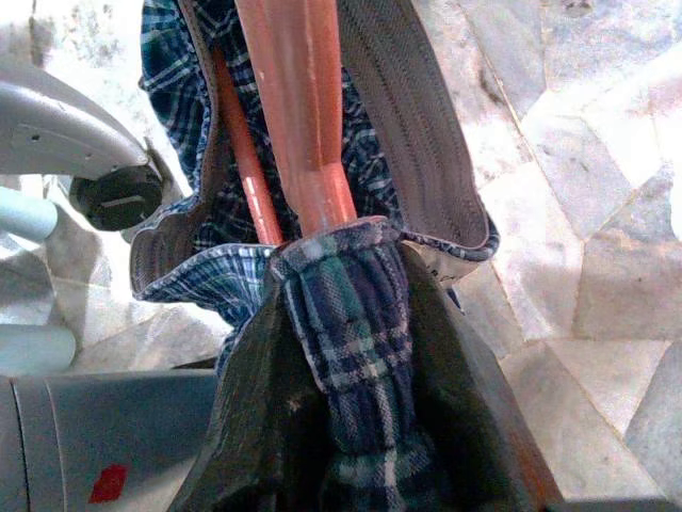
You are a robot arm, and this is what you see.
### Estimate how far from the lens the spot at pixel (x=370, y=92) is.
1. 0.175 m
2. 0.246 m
1. 0.175 m

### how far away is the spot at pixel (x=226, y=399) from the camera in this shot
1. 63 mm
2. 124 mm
1. 63 mm

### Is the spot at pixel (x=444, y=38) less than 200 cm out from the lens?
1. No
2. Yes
2. Yes

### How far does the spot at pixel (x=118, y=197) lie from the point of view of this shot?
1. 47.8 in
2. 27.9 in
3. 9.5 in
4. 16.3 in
4. 16.3 in

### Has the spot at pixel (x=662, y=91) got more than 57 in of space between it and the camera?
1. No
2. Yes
1. No

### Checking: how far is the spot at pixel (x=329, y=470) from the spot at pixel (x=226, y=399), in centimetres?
1.8 cm.

